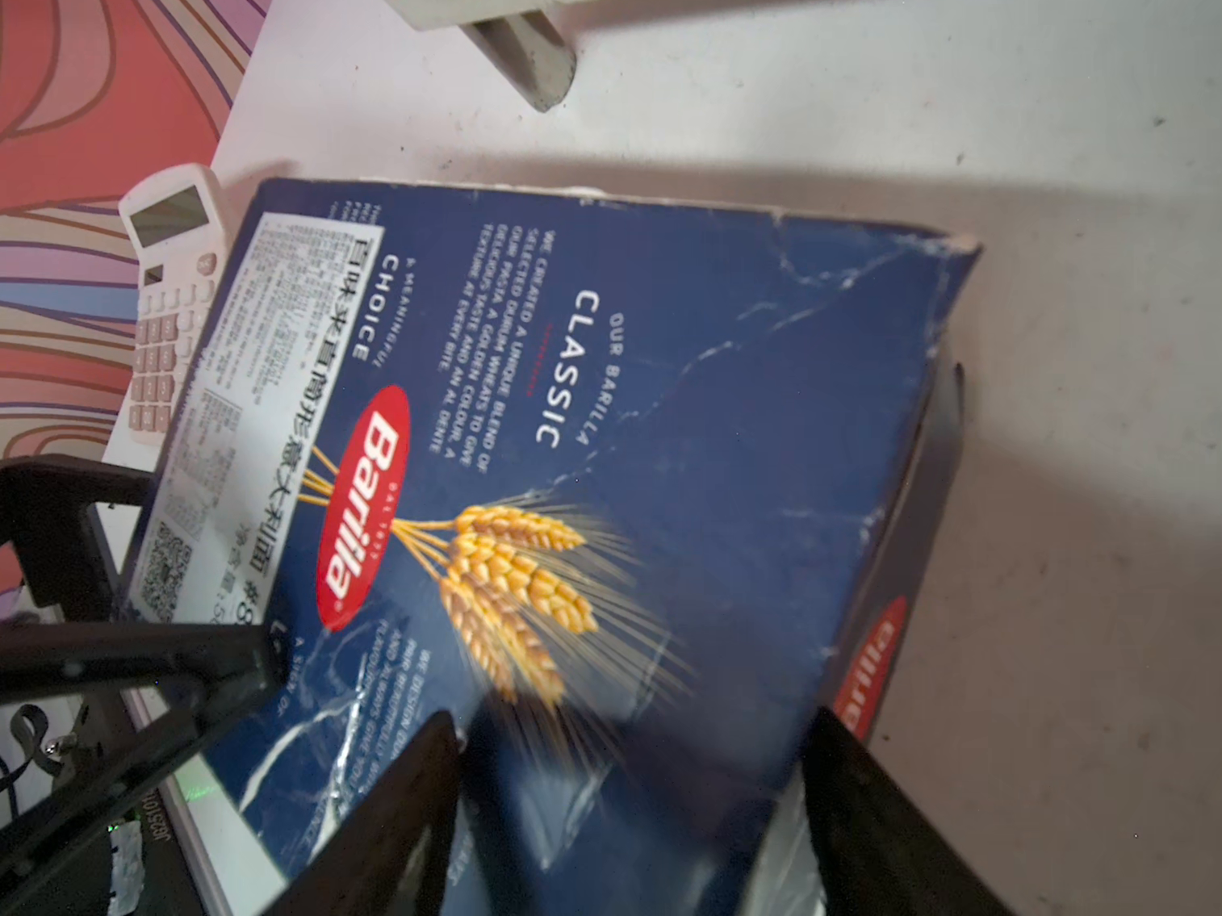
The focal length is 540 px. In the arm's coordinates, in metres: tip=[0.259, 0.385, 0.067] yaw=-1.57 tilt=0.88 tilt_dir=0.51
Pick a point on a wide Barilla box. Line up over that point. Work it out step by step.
Wide Barilla box: at (547, 453)
Going straight down, the gripper lands at: (630, 740)
Error right in the picture ≈ -0.012 m
Error up in the picture ≈ 0.047 m
Picture right, in the arm's axes = (cos(yaw), sin(yaw)) = (cos(-1.57), sin(-1.57)) = (0.001, -1.000)
Picture up, in the arm's axes = (-sin(yaw), cos(yaw)) = (1.000, 0.001)
Move = error right · picture right + error up · picture up = -0.012 · (0.001, -1.000) + 0.047 · (1.000, 0.001) = (0.047, 0.012) m
Target = tip + move = (0.259, 0.385) + (0.047, 0.012) = (0.306, 0.397) m
Length of the move = √(0.047² + 0.012²) = 0.049 m
Lined up before moving (within 0.02 m)? 0.049 ≥ 0.02, so no
